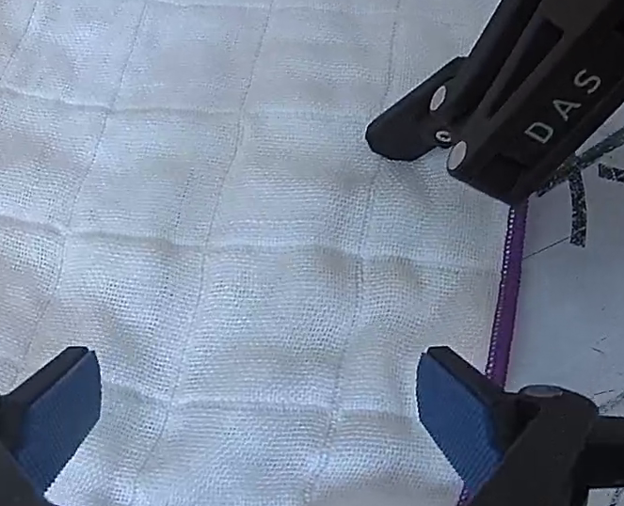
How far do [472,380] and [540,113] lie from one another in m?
0.054

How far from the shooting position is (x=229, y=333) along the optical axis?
199mm

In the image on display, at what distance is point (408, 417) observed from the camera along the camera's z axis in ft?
0.617

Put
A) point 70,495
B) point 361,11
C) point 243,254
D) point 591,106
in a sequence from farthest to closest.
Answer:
point 361,11 → point 243,254 → point 70,495 → point 591,106

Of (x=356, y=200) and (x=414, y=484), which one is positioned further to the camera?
(x=356, y=200)

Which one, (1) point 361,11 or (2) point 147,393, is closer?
(2) point 147,393

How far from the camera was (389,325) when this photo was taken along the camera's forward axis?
0.198 m

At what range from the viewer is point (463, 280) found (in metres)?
0.203

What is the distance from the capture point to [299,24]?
0.244 m

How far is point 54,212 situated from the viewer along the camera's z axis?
21.6cm

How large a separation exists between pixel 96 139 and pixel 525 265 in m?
0.146

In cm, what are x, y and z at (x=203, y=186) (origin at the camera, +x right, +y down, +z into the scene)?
(-3.4, -2.1, 21.8)

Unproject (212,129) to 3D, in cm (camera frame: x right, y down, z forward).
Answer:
(-3.3, -4.1, 22.6)

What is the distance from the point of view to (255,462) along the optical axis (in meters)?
0.184

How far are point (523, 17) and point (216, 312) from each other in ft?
0.384

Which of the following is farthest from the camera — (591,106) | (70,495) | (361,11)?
(361,11)

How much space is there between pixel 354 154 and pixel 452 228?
1.54 inches

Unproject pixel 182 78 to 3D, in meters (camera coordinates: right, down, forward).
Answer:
(-0.045, -0.061, 0.235)

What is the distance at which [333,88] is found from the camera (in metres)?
0.231

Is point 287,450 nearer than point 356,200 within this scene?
Yes

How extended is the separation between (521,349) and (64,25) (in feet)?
0.659

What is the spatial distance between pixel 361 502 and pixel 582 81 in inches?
4.70

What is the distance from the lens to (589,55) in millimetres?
119
